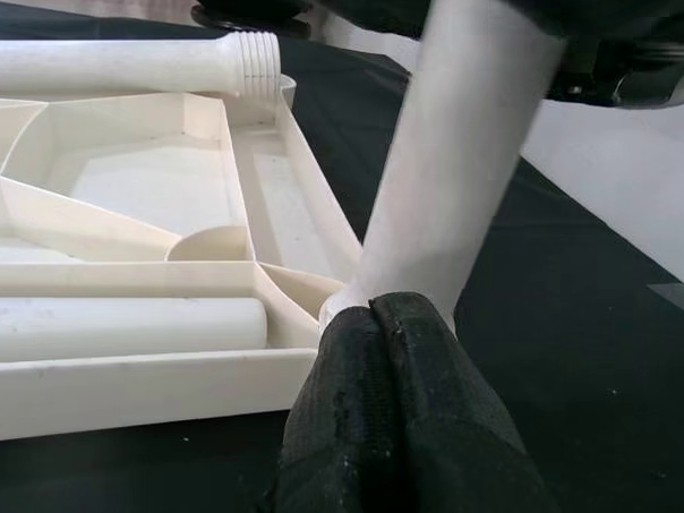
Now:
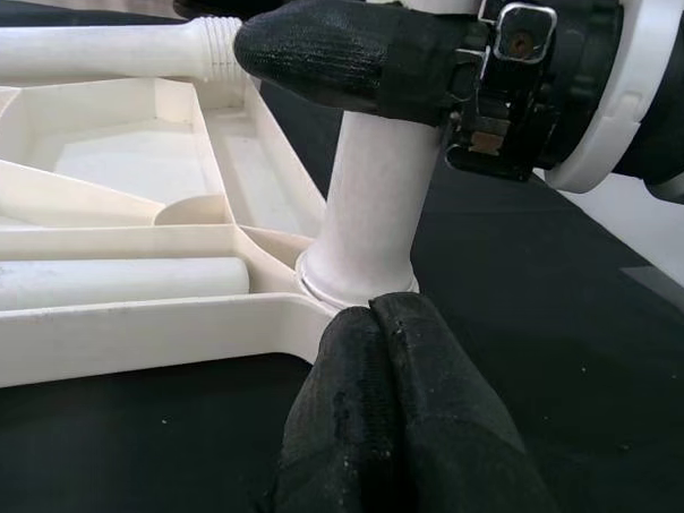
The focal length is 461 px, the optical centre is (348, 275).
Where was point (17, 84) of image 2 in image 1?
[45, 97]
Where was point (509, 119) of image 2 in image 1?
moved
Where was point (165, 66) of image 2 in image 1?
[196, 80]
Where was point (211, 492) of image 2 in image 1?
out of view
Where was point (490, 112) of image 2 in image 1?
moved
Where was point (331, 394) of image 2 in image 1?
on the gripper
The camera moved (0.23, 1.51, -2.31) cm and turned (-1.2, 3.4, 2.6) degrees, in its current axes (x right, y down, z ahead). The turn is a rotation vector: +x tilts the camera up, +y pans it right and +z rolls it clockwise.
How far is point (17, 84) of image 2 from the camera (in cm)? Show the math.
Same point in image 1: (45, 97)
Lens distortion: small
Corrected for the turn = (45, 97) rotated by (1.2, -3.4, -2.6) degrees = (-7, 93)
Disparity in x = -7 - 17 = -24 px
Pixels from centre = -7 - 348 = -355 px
Depth = (focal length * move right - pixels from centre * move ahead) / disparity = (461 * 0.23 - (-355) * (-2.31)) / (-24) = (106.03 - 820.05) / (-24) = -714.02 / (-24) = 29.8 cm
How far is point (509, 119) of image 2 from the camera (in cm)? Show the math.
Same point in image 1: it moved, so can't triangulate
Estimated depth: about 11.9 cm
